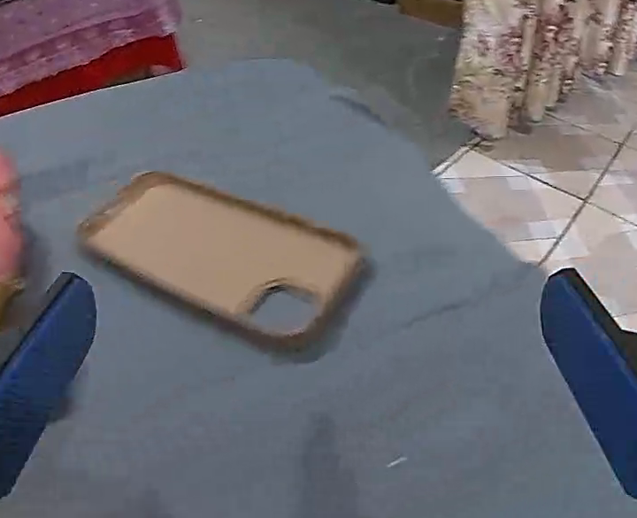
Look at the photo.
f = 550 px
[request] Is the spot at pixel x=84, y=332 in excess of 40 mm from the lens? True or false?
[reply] true
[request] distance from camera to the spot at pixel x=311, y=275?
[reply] Somewhere near 268 mm.
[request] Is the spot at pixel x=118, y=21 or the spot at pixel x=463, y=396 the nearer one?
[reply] The spot at pixel x=463, y=396 is nearer.
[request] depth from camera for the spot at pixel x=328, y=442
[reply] About 210 mm from the camera.
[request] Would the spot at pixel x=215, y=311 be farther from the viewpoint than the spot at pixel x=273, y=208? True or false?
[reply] false
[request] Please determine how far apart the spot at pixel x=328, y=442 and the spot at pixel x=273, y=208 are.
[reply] Best guess: 133 mm.
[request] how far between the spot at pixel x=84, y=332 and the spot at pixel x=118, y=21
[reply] My estimate is 1168 mm.
